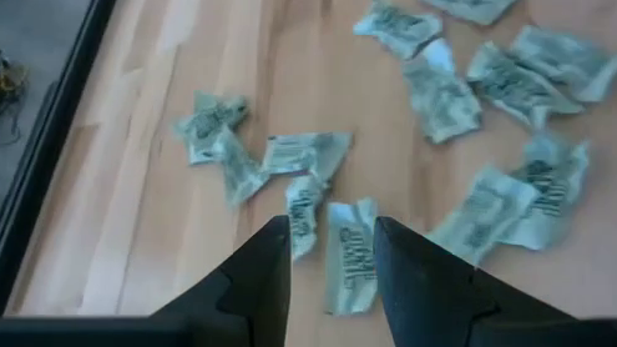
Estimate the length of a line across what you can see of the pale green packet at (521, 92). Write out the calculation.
Actual size ≈ 2.5 cm
Edge pixels: (508, 113), (535, 72)
Size in pixels = sqrt((535 - 508)^2 + (113 - 72)^2) = 49 px
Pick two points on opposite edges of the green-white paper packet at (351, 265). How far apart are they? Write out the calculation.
Actual size ≈ 5.5 cm
Edge pixels: (351, 205), (351, 313)
Size in pixels = 313 - 205 = 108 px
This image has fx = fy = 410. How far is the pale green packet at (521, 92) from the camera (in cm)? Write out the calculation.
Depth = focal length * actual size / size in pixels = 410 * 2.5 / 49 = 20.9 cm
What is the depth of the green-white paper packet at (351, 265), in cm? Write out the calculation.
Depth = focal length * actual size / size in pixels = 410 * 5.5 / 108 = 20.9 cm
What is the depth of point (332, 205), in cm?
22.3
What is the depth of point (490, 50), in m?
0.212
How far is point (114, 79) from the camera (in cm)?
39.7
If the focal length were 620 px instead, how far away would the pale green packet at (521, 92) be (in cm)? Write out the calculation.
Depth = focal length * actual size / size in pixels = 620 * 2.5 / 49 = 31.6 cm
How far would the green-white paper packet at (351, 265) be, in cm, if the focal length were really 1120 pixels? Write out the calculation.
Depth = focal length * actual size / size in pixels = 1120 * 5.5 / 108 = 57.0 cm
